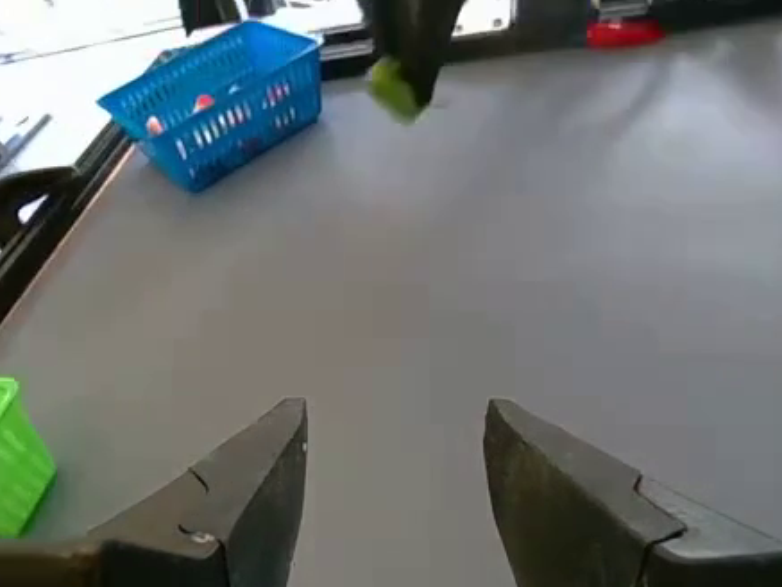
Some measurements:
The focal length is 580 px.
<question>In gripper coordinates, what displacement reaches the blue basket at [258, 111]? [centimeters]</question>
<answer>7.8 to the left / 5.6 up / 35.4 forward</answer>
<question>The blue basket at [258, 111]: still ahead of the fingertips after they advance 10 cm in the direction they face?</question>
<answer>yes</answer>
